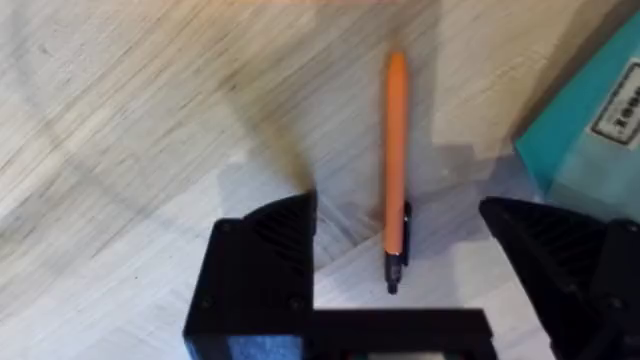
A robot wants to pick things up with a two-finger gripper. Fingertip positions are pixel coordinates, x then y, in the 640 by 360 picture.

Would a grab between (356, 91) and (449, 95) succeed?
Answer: No

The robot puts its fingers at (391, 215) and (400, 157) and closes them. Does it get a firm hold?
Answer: No

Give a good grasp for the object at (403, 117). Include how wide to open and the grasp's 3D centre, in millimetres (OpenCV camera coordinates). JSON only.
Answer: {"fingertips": [[364, 190], [426, 184]], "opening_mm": 36, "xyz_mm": [45, 2, 209]}

